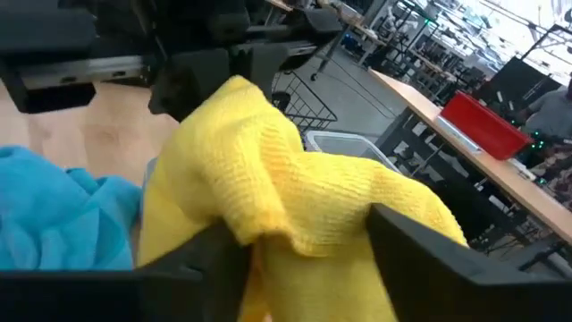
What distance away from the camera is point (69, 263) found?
0.810 feet

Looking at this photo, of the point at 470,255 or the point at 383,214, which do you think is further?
the point at 383,214

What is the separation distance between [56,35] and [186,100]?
62 mm

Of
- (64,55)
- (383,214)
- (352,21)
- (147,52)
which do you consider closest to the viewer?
(383,214)

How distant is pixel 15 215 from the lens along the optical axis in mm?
249

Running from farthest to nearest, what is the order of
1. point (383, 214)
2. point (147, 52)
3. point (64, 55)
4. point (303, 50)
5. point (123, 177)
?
1. point (123, 177)
2. point (303, 50)
3. point (147, 52)
4. point (64, 55)
5. point (383, 214)

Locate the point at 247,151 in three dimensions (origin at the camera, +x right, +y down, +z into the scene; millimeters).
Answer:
(-13, -3, 88)

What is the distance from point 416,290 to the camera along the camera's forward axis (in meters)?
0.074

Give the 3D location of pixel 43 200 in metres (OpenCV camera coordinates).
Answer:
(-0.230, 0.036, 0.268)

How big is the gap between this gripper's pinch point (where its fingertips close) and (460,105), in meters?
2.252

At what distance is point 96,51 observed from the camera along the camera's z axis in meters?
0.129

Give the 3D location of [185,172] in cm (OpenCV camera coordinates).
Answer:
(-3.4, 0.3, 9.5)

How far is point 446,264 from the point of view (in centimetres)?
6.3

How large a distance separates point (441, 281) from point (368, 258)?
0.039 meters

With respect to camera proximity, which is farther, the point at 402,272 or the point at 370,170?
the point at 370,170

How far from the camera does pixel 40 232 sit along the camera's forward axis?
10.00 inches

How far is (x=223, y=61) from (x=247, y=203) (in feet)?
0.327

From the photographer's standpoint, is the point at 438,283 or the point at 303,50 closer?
the point at 438,283

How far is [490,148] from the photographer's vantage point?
1.883 meters

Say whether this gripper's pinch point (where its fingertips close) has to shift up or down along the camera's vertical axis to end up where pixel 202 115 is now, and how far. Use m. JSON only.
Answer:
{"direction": "up", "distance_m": 0.035}

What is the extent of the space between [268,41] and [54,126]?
0.389 metres

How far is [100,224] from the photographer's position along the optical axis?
0.930 feet

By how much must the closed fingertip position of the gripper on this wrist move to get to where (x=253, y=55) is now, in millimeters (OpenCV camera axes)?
(-30, -77, 50)

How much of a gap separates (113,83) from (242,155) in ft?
1.864

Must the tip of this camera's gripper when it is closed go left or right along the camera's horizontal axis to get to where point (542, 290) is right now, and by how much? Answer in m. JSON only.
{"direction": "right", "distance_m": 0.027}

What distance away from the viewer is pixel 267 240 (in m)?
0.091

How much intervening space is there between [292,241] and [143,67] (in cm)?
11.7
